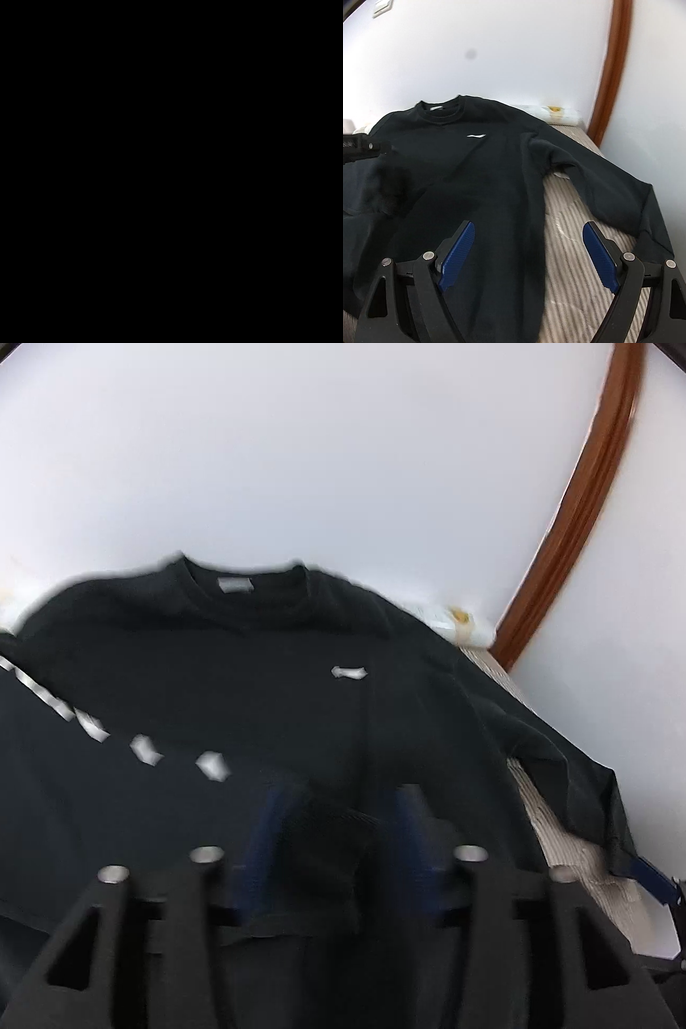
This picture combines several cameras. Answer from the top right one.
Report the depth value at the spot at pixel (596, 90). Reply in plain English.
Its depth is about 45.2 cm.
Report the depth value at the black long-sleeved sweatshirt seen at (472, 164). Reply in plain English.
Its depth is about 29.7 cm.
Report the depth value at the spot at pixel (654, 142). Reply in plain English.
Its depth is about 29.4 cm.
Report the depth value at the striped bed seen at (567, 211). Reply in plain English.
Its depth is about 24.0 cm.
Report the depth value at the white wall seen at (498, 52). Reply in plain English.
Its depth is about 37.0 cm.
